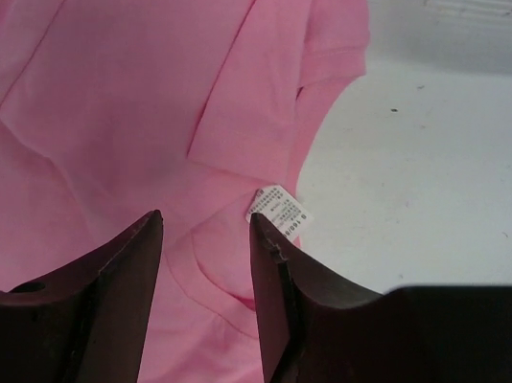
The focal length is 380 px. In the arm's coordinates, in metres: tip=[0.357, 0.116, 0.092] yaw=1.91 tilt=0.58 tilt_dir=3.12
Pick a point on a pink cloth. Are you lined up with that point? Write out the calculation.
Pink cloth: pixel (119, 83)
Where the gripper would land: (182, 168)
Error right in the picture ≈ -0.031 m
Error up in the picture ≈ 0.047 m
Picture right, in the arm's axes = (cos(yaw), sin(yaw)) = (cos(1.91), sin(1.91)) = (-0.333, 0.943)
Picture up, in the arm's axes = (-sin(yaw), cos(yaw)) = (-0.943, -0.333)
Move = error right × picture right + error up × picture up = -0.031 × (-0.333, 0.943) + 0.047 × (-0.943, -0.333) = (-0.034, -0.045) m
Goal = tip + move = (0.357, 0.116) + (-0.034, -0.045) = (0.323, 0.071) m
Distance to move = √((-0.034)² + (-0.045)²) = 0.056 m
Lined up (within 0.02 m)? 0.056 ≥ 0.02, so no
